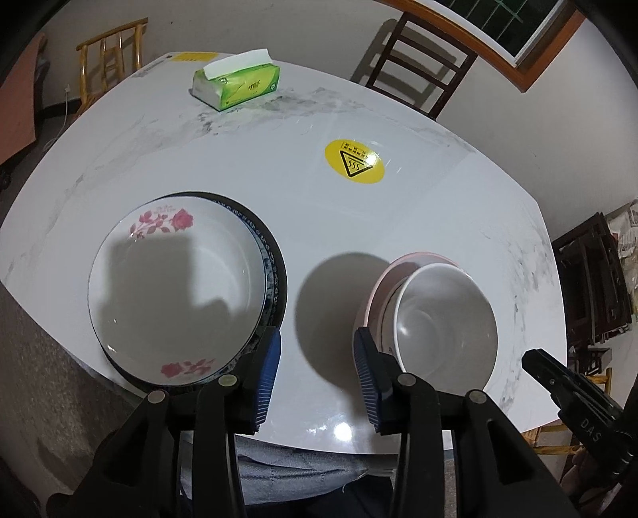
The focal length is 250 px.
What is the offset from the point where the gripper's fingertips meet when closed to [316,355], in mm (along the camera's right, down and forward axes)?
(-1, 47, 97)

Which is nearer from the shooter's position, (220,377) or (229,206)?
(220,377)

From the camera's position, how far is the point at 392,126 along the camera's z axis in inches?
16.76

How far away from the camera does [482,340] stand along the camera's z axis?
18.1 centimetres

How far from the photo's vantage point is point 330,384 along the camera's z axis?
22.0cm

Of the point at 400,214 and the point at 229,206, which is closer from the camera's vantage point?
the point at 229,206

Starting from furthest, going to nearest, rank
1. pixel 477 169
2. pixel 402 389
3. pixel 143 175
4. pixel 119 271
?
pixel 477 169 → pixel 143 175 → pixel 119 271 → pixel 402 389

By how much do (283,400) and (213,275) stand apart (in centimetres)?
13.4

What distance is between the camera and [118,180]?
0.232 m

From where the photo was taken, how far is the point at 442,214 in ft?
1.172

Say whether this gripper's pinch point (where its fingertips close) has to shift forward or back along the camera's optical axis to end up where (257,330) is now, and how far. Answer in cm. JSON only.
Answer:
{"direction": "forward", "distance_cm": 6.7}

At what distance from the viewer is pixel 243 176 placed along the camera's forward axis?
0.281 m

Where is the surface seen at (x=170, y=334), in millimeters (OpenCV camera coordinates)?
(-133, 58, 186)

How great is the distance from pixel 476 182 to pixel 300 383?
540 mm

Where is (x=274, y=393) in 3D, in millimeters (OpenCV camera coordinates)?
(-40, 113, 204)

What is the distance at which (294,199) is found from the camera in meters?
0.287

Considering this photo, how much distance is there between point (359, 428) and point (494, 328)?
6.41 inches

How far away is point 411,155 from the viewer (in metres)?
0.399

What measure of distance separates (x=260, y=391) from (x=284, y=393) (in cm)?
14.9

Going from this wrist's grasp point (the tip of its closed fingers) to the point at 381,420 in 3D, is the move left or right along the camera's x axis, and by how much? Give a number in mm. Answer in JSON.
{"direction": "right", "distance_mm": 20}

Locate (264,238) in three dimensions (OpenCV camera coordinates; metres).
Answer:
(-0.051, -0.030, 0.228)

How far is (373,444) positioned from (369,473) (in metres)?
0.062

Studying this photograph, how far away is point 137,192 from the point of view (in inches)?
9.24

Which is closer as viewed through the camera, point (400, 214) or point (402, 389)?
point (402, 389)

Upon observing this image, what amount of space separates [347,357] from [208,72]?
1.459 feet

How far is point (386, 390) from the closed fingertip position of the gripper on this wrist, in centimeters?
6.3

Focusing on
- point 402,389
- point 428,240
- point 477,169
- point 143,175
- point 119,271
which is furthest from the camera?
point 477,169
